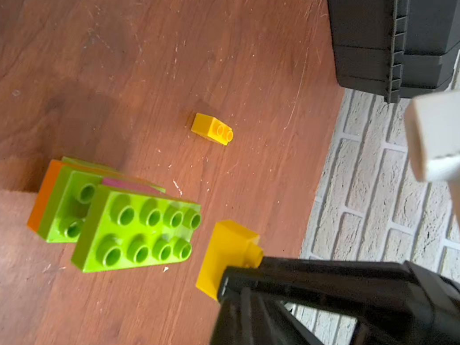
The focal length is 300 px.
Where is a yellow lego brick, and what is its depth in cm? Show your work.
Position in the image: (209, 127)
Endpoints: (194, 120), (232, 137)
Size in pixels = sqrt((232 - 194)**2 + (137 - 120)**2) = 42 px
True size ~ 3.7 cm
Distance = focal length * true size / size in pixels = 300 * 3.7 / 42 = 26.4 cm
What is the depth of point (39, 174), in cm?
16.0
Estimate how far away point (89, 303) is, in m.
0.204
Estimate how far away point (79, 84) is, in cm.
16.7
